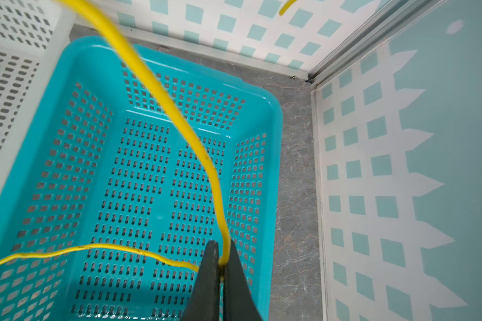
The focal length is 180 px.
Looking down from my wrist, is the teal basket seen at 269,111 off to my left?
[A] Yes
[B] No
B
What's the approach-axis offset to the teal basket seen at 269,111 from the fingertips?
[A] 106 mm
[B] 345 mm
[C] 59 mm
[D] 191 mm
D
